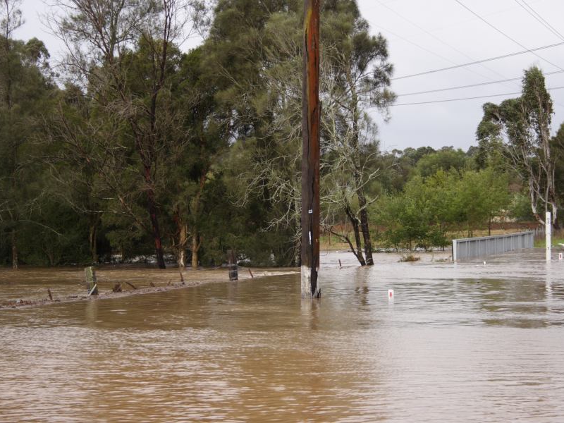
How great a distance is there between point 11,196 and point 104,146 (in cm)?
833

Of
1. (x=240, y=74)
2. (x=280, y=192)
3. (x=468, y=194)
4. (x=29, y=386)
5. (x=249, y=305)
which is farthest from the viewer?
(x=468, y=194)

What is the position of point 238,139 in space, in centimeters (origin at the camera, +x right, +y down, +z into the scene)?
(-274, -452, 4634)

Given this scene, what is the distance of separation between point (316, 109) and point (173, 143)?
87.3ft

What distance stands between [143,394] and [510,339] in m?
6.89

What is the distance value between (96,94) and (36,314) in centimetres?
3015

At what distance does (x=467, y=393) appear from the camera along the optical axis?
899 cm

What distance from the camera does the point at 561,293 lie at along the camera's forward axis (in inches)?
839

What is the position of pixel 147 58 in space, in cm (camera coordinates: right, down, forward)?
(-874, -998, 4776)

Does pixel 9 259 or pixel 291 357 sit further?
pixel 9 259

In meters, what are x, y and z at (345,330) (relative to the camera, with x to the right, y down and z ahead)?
(1.25, 2.37, 14.58)

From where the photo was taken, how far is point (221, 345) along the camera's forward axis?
12975mm

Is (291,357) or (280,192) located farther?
(280,192)

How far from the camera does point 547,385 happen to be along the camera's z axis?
9.35m

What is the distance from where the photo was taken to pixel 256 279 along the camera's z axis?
30.8 metres

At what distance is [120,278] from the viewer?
36.0 m

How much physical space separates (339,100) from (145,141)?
1297cm

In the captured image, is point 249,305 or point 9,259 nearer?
point 249,305

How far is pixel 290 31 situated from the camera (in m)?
40.0

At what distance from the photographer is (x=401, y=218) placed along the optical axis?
59144mm

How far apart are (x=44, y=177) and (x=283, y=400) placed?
41084mm

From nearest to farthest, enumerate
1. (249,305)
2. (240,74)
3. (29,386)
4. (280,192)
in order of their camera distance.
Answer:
(29,386), (249,305), (280,192), (240,74)

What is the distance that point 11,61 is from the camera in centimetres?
4943
